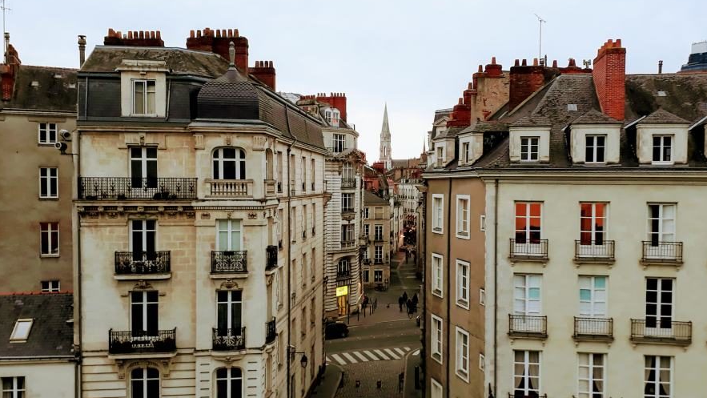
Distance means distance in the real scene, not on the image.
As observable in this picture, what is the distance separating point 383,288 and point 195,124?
57.3 meters

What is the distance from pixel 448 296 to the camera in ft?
98.3

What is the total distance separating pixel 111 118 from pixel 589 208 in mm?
24010

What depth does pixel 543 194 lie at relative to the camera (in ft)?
80.8

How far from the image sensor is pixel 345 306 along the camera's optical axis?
62.2m

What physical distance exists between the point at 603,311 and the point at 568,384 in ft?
12.8

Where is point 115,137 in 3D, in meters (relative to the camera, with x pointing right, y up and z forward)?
(-11.91, 3.10, 25.91)

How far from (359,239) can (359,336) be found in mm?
15193

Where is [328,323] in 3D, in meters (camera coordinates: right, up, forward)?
(-2.72, -13.77, 56.81)

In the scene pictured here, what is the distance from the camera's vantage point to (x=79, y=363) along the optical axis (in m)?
26.4

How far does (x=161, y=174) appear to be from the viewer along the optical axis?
26.2 m

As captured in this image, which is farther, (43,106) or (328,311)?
(328,311)

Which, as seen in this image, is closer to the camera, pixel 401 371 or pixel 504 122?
pixel 504 122

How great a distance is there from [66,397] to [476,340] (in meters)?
21.2

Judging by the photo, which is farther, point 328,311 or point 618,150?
point 328,311

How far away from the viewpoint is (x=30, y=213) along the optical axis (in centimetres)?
3565

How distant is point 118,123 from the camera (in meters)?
25.7

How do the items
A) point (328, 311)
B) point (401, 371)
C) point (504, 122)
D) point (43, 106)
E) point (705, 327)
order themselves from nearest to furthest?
1. point (705, 327)
2. point (504, 122)
3. point (43, 106)
4. point (401, 371)
5. point (328, 311)

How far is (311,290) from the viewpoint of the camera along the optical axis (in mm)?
41133

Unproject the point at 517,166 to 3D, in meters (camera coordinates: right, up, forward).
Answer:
(8.04, 1.61, 24.69)

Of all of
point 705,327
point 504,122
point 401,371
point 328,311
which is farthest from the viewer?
point 328,311

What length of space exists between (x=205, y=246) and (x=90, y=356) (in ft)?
26.3

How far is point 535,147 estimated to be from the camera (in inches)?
989
